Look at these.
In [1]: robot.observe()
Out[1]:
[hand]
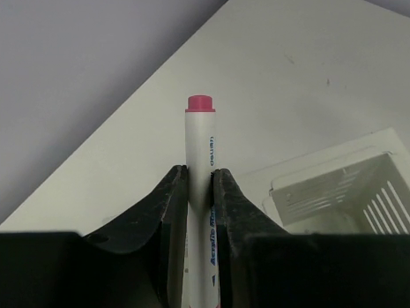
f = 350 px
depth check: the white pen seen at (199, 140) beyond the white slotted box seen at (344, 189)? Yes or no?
No.
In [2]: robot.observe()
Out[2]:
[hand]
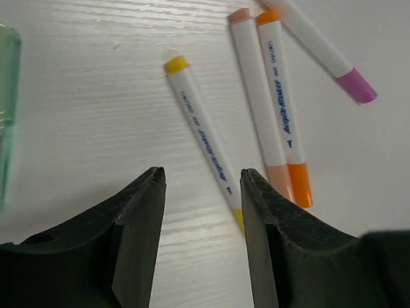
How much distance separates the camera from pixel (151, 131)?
18.1 cm.
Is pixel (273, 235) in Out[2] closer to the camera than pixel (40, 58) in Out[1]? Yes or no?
Yes.
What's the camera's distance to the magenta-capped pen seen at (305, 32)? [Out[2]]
20.4 cm.
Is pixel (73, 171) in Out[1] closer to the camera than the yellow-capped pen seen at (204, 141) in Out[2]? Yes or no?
No.
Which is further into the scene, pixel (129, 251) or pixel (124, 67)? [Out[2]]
Pixel (124, 67).
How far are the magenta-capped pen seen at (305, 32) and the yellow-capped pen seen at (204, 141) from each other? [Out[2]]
9.2 cm.
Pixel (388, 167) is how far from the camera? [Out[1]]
20.7 cm.
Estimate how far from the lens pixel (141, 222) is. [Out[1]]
8.8 cm.
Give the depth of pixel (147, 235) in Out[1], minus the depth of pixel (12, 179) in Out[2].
-8.2 cm.
